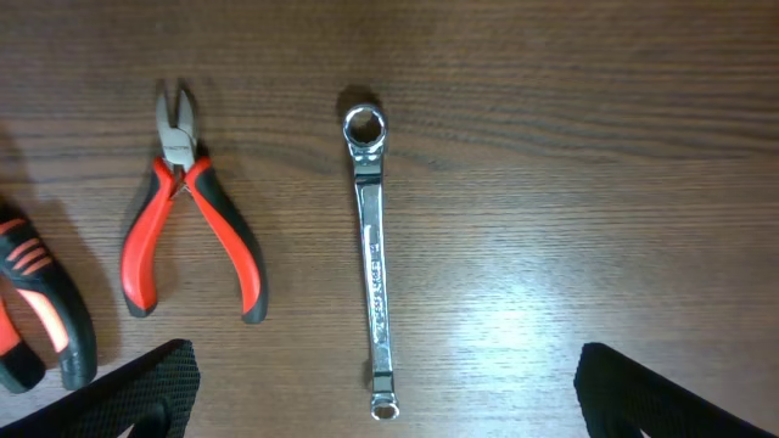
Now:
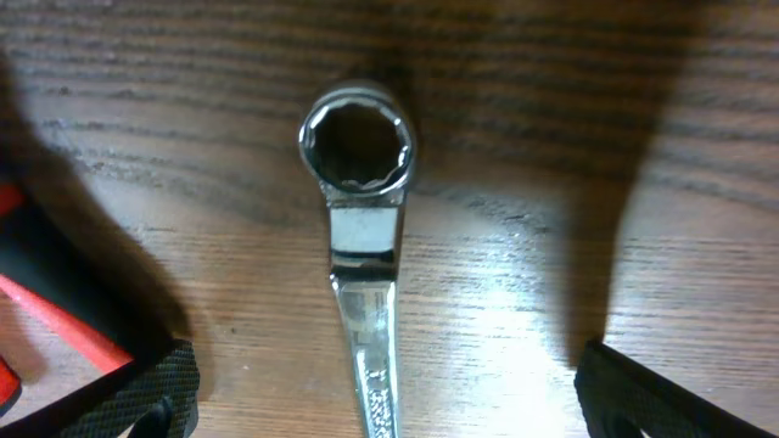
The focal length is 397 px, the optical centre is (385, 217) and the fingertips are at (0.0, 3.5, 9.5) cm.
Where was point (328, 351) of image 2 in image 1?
[345, 252]
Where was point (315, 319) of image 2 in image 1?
[340, 229]
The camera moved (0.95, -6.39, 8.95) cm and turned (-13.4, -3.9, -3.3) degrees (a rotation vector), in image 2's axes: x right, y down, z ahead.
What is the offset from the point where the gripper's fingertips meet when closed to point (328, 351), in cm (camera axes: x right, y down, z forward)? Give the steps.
Match in image 1: (345, 252)
Lens distortion: small
Without the rotation = (345, 252) rotated by (13.4, 3.9, 3.3) degrees = (373, 157)
Shift in y = 157 − 351 = -194 px
Pixels from centre = 157 − 217 = -60 px
Depth = (focal length × move down − pixels from centre × move ahead) / shift = (397 × (-6.39) − (-60) × 8.95) / (-194) = (-2536.83 − (-537)) / (-194) = -1999.83 / (-194) = 10.3 cm
Right of the camera = (x − centre x) × depth / focal length = (328 − 385) × 10.3 / 397 = -1.5 cm
Down from the camera = (y − centre y) × depth / focal length = (351 − 217) × 10.3 / 397 = 3.5 cm
Offset = (right, down, depth) − fingertips = (-1.5, 3.5, 10.3) − (0.0, 3.5, 9.5) = (-1.5, 0.0, 0.8) cm
If I closed now, would that point be between the fingertips? maybe
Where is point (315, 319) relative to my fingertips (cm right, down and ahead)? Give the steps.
Match in image 1: (340, 229)
Lens distortion: small
Without the rotation = (340, 229) rotated by (13.4, 3.9, 3.3) degrees = (369, 133)
Shift in y = 133 − 319 = -186 px
Pixels from centre = 133 − 217 = -84 px
Depth = (focal length × move down − pixels from centre × move ahead) / shift = (397 × (-6.39) − (-84) × 8.95) / (-186) = (-2536.83 − (-751.8)) / (-186) = -1785.03 / (-186) = 9.6 cm
Right of the camera = (x − centre x) × depth / focal length = (315 − 385) × 9.6 / 397 = -1.7 cm
Down from the camera = (y − centre y) × depth / focal length = (319 − 217) × 9.6 / 397 = 2.5 cm
Offset = (right, down, depth) − fingertips = (-1.7, 2.5, 9.6) − (0.0, 3.5, 9.5) = (-1.7, -1.0, 0.1) cm
If I closed now, would that point be between the fingertips? maybe
